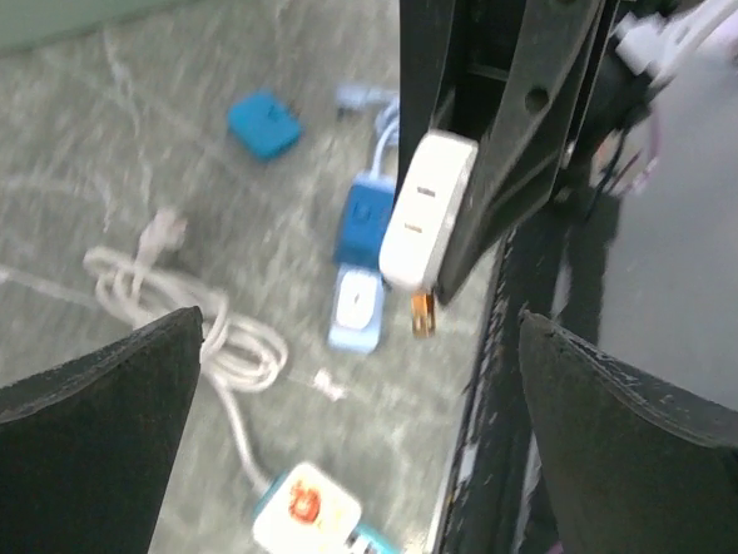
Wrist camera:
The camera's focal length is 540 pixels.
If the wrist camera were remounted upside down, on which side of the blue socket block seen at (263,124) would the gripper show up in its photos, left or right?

Left.

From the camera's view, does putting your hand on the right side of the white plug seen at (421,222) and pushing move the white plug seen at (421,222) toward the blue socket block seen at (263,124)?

Yes.

